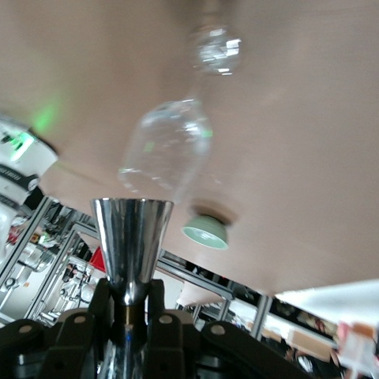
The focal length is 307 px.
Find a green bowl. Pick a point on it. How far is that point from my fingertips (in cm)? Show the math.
Where the fingertips would meet: pixel (130, 308), depth ≈ 16.4 cm
Green bowl: pixel (205, 232), depth ≈ 82.8 cm
Forward = object depth - fingertip depth = 82.8 - 16.4 = 66.4 cm
Right of the fingertips ≈ 16.3 cm
Down from the fingertips ≈ 4.7 cm
Total distance = √(forward² + right² + down²) = √(66.4² + 16.3² + 4.7²) = 68.5 cm
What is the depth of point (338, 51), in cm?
30.4
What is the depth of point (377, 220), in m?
0.53
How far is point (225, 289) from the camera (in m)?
2.05
